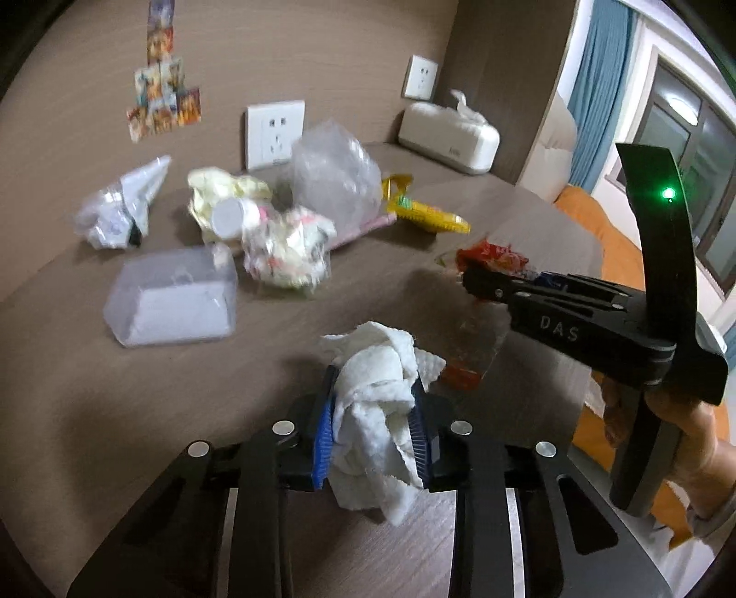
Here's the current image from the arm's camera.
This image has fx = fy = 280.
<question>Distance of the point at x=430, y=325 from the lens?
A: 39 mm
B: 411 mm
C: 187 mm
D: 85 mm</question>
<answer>C</answer>
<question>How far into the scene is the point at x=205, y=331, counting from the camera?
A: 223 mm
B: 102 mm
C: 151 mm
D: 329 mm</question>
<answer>C</answer>
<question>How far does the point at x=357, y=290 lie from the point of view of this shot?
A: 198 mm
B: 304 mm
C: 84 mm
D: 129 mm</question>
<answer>A</answer>
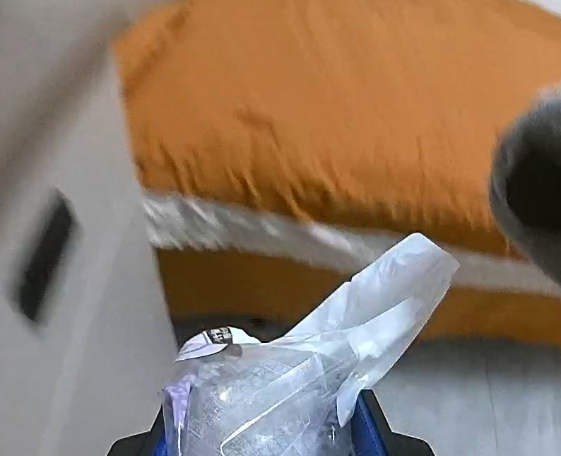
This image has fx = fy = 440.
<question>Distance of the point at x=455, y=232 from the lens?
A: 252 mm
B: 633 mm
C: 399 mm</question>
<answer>B</answer>
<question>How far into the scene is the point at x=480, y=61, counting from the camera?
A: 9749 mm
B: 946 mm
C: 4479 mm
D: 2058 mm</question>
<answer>B</answer>
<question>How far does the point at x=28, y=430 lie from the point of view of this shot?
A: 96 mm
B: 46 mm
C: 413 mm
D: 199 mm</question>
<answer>D</answer>
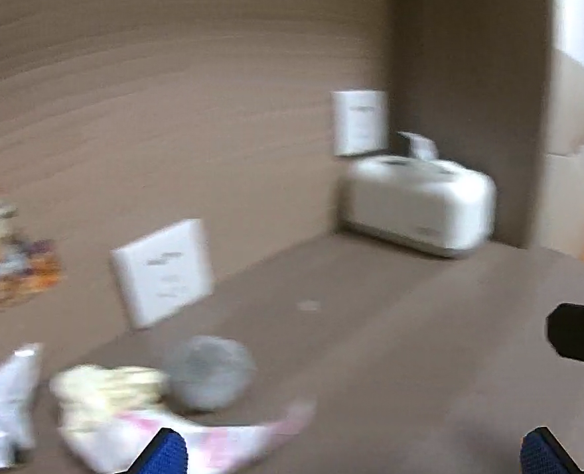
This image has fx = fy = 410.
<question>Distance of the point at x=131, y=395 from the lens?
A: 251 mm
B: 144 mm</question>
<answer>A</answer>
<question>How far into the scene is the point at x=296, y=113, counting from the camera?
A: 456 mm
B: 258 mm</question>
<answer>A</answer>
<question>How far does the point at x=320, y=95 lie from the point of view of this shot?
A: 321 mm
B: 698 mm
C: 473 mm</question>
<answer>C</answer>
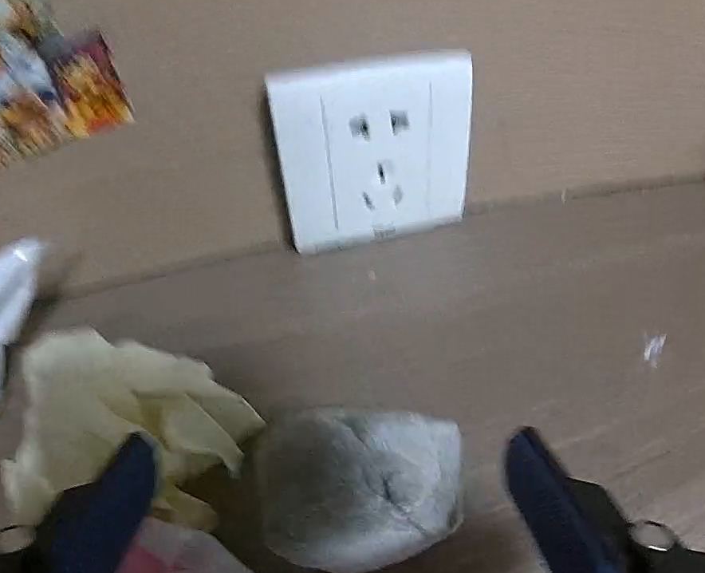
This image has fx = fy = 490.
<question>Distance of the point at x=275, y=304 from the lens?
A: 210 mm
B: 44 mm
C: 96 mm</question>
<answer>A</answer>
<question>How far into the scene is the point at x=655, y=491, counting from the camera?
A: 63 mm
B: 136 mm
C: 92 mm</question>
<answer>B</answer>
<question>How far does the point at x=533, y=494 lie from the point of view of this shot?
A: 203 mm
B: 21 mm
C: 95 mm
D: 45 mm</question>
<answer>C</answer>
